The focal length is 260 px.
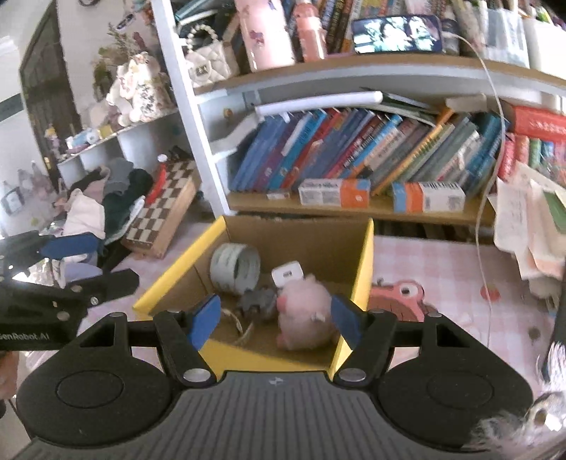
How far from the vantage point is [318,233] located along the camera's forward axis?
0.361 metres

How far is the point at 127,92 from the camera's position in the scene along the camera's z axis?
0.475m

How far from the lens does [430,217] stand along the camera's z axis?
427 mm

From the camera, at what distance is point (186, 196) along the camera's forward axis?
619mm

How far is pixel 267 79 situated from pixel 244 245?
11.99 inches

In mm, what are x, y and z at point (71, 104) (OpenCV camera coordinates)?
(-1244, -806, 1118)

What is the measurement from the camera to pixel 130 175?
70.6cm

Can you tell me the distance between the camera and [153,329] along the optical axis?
8.1 centimetres

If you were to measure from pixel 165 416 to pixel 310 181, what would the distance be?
0.549m

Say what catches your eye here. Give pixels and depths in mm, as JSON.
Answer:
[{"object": "box", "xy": [366, 255], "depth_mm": 285}]

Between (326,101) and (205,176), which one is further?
(205,176)

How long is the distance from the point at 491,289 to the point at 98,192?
2.998 ft

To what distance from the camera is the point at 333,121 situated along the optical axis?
483mm

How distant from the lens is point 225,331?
35.1cm

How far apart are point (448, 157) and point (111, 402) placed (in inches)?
21.89

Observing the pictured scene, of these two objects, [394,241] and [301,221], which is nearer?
[301,221]

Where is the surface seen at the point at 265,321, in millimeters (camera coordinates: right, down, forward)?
(-11, 118, 351)

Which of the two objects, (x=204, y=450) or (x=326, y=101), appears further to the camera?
(x=326, y=101)
